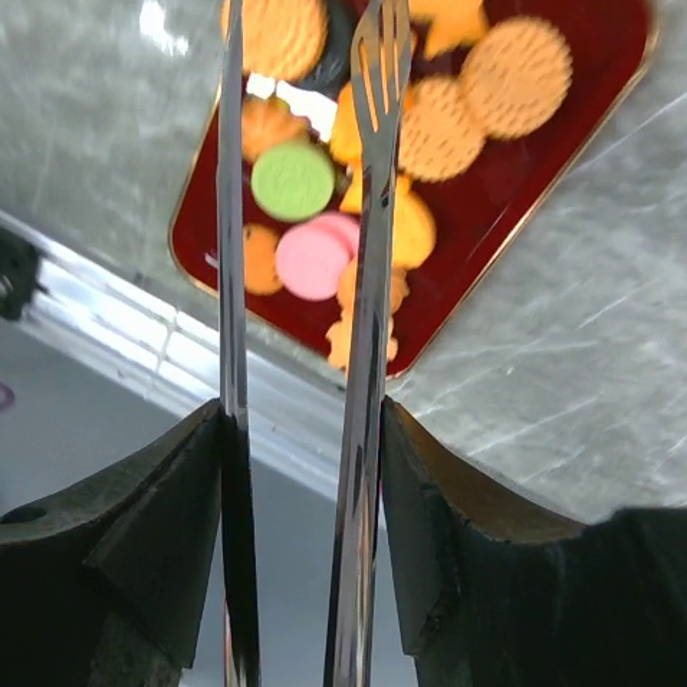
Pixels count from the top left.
If a person looks straight into the lens, is the round golden cookie seen at (518, 72) on their right side relative to the orange flower cookie seen at (269, 122)?
no
If the wrist rolled 180 degrees so the camera is upside down, would the orange flower cookie seen at (269, 122) show up to the right or left of the round golden cookie seen at (518, 72)?
right
